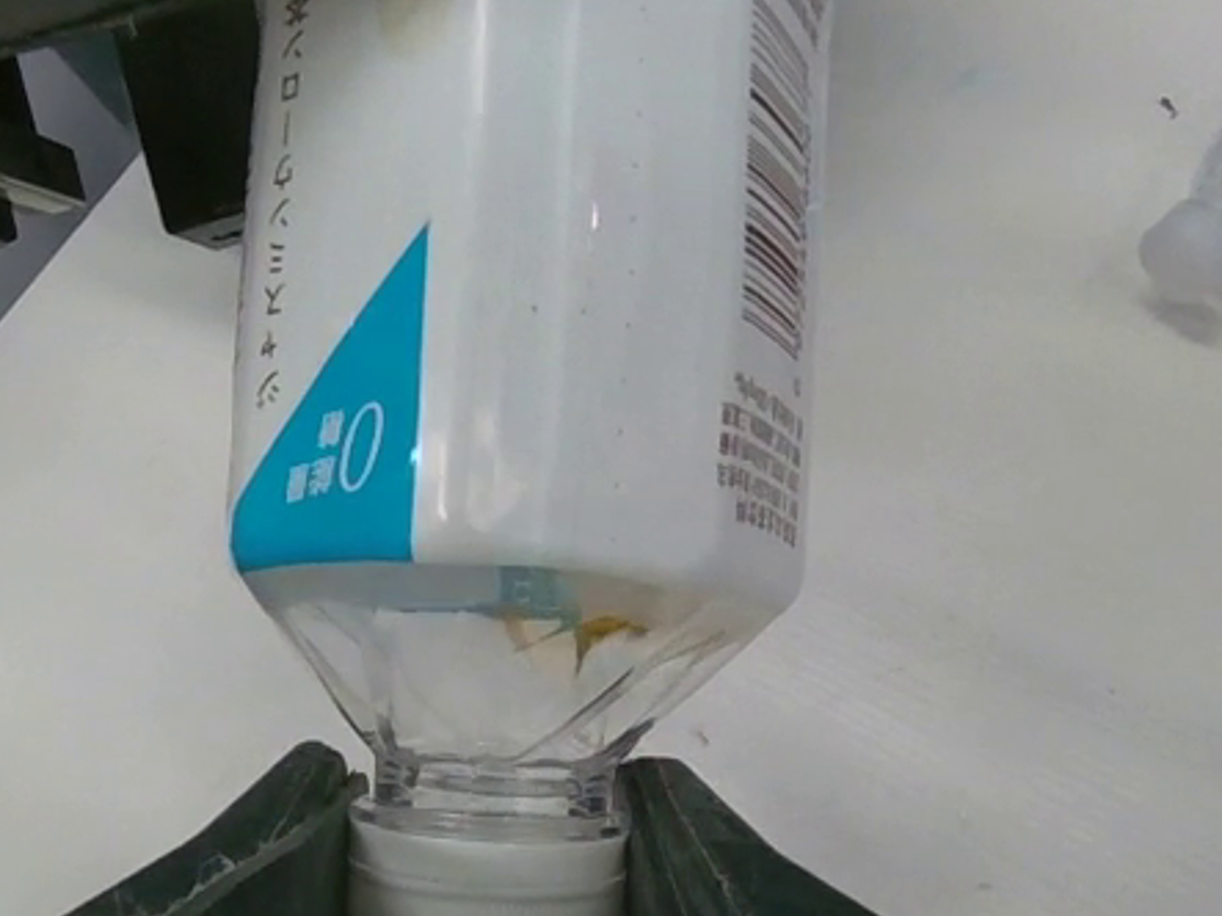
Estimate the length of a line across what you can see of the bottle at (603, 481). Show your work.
Actual span ≈ 5.5 cm
Opposite edges: (235, 463), (805, 492)
Span in the image = √((805 − 235)² + (492 − 463)²) = 571 px
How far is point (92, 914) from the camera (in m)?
0.09
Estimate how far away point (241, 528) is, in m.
0.11
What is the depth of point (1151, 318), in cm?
44.4
